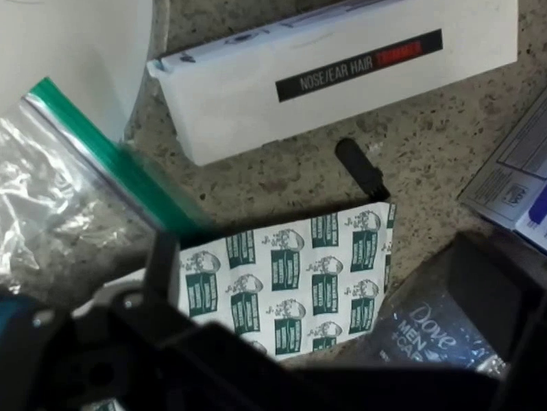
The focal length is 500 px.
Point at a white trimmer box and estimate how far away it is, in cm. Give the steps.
Position in the image: (337, 68)
Edges: (171, 114), (517, 6)
Apparent span = √((517 - 171)² + (114 - 6)²) = 362 px
Real span ≈ 15.7 cm
Depth = focal length × real span / apparent span = 500 × 15.7 / 362 = 21.7 cm
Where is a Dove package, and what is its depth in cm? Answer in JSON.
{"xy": [421, 333], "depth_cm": 29.4}
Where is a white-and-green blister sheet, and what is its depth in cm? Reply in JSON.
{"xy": [286, 289], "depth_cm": 28.4}
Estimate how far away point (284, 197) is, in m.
0.275
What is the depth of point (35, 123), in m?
0.228
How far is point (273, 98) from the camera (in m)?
0.205
